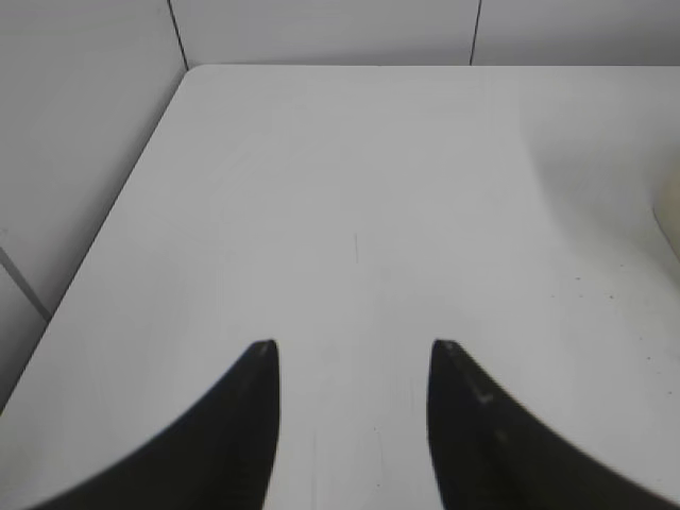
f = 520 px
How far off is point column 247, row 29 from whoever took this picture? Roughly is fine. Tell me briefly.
69 cm, roughly.
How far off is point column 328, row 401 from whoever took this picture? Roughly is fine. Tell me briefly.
38 cm, roughly.
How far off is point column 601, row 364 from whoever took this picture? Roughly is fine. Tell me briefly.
39 cm, roughly.
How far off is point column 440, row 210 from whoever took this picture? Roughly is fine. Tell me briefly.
51 cm, roughly.
